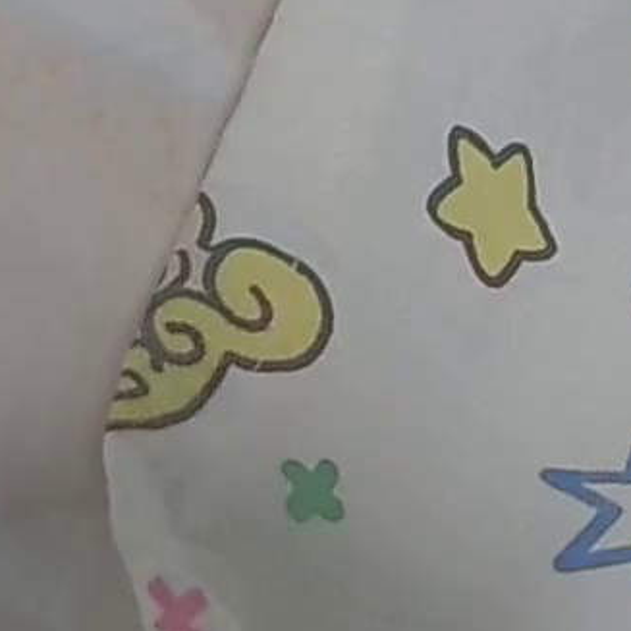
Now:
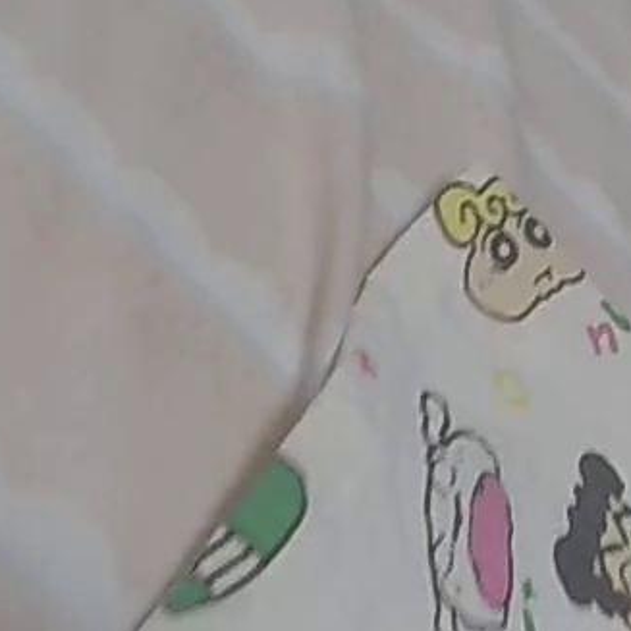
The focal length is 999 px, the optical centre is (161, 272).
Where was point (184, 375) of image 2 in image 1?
out of view
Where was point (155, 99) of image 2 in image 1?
out of view
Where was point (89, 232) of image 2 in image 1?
out of view
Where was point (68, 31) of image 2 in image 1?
out of view
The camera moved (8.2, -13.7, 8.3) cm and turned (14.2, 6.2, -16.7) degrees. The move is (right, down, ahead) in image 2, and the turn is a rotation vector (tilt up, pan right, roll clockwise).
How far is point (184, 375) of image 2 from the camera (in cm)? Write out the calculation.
In image 1: out of view, so can't triangulate
Depth ≈ 20.5 cm
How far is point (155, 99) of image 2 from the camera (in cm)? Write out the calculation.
In image 1: out of view, so can't triangulate
Depth ≈ 24.2 cm
